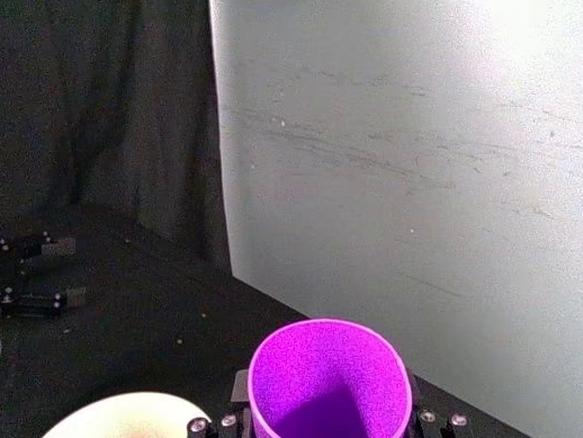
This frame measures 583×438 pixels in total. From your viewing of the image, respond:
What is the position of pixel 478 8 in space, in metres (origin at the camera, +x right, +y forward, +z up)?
(0.267, 0.629, 0.301)

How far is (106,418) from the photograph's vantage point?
1.133 ft

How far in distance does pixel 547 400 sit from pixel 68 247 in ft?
2.452

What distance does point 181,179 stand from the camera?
3.282ft

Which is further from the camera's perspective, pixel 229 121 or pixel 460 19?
pixel 229 121

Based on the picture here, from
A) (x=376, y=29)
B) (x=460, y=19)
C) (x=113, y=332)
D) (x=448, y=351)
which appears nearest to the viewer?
(x=113, y=332)

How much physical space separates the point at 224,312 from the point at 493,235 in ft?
1.422

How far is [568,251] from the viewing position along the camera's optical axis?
0.631m

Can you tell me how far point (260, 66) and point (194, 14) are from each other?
0.548 feet

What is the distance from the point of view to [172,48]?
914 millimetres

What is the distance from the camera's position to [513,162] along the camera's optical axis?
65.0 cm

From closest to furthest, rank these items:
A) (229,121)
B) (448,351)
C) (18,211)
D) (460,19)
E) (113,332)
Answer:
1. (113,332)
2. (460,19)
3. (448,351)
4. (18,211)
5. (229,121)

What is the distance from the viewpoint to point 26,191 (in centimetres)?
87.0

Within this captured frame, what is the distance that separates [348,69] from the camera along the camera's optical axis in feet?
2.605

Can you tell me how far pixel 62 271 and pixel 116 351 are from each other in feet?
0.747

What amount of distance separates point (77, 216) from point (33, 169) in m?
0.126

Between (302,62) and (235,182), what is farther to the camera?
(235,182)

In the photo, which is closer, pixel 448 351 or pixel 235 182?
pixel 448 351

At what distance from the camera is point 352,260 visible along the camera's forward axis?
0.901m

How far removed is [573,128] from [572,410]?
0.437 meters

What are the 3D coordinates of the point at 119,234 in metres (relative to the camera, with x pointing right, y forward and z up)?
(-0.309, 0.798, -0.028)

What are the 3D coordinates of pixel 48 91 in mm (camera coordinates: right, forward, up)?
(-459, 835, 241)

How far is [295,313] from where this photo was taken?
0.599m
